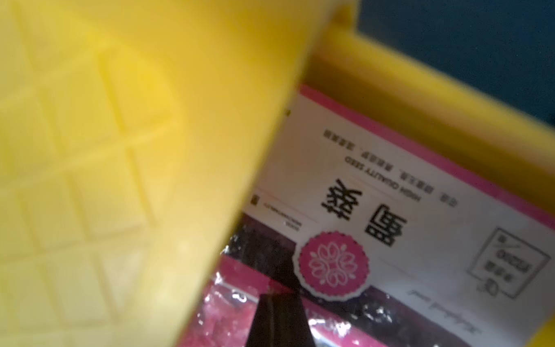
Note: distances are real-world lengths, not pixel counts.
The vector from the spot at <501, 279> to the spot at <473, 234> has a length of 1.6 cm.
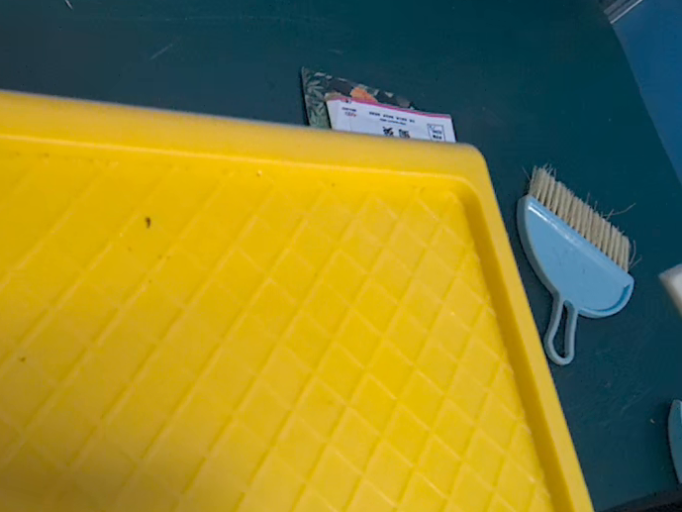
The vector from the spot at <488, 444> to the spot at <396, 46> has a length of 43.6 cm.
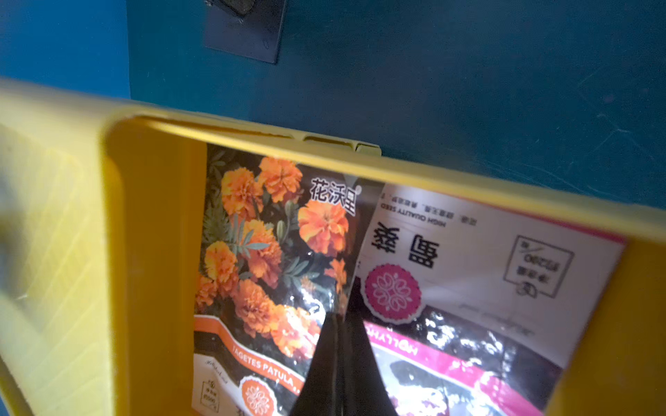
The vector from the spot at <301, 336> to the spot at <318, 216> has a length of 5.2 cm.
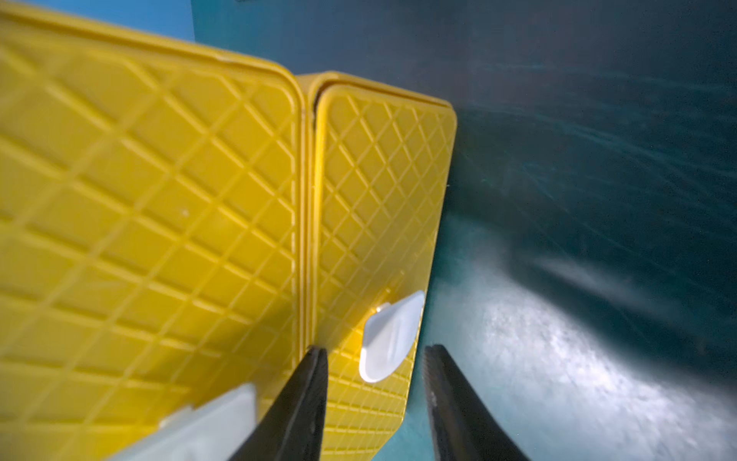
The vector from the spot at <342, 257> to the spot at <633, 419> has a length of 11.2 cm.
